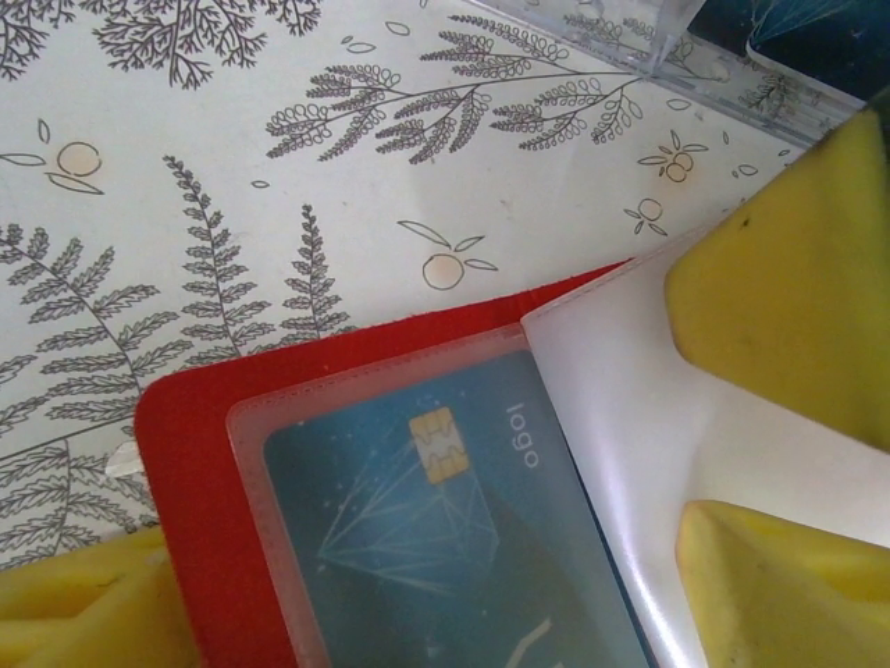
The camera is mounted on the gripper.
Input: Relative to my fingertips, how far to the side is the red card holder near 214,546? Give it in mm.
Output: left: 31 millimeters
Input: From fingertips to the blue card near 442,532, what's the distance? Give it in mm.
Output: 13 millimeters
